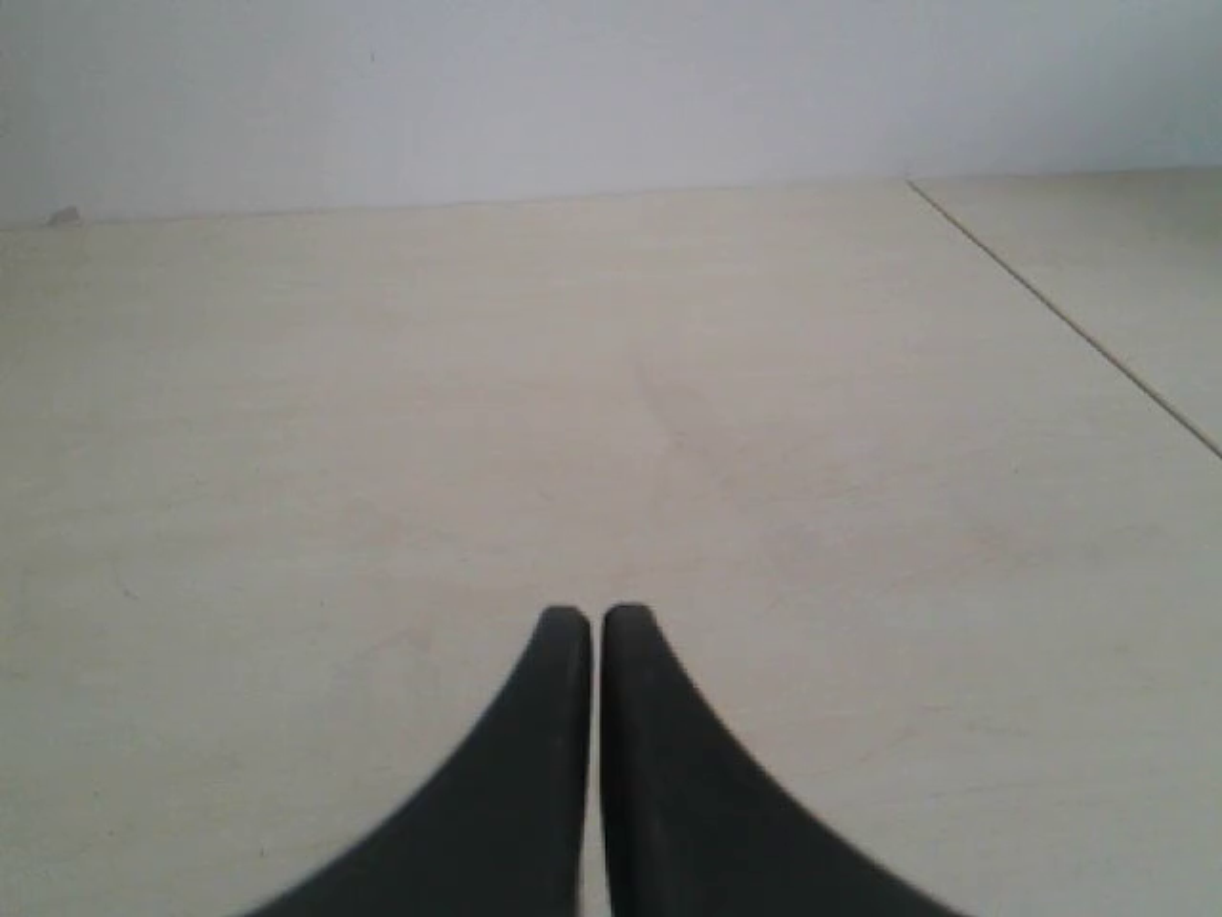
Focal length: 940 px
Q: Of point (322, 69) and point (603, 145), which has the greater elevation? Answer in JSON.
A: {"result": "point (322, 69)"}
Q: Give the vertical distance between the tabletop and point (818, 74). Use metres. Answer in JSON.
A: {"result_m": 0.079}
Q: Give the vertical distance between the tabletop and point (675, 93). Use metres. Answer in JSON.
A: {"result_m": 0.071}
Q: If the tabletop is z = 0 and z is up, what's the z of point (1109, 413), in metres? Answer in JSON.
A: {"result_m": 0.000}
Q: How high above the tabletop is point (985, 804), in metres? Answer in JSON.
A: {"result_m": 0.000}
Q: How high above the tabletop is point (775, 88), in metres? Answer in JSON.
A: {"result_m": 0.071}
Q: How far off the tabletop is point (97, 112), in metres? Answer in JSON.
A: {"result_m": 0.072}
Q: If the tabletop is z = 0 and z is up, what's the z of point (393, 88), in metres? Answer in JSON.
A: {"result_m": 0.080}
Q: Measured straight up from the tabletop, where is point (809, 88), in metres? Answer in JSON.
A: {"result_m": 0.070}
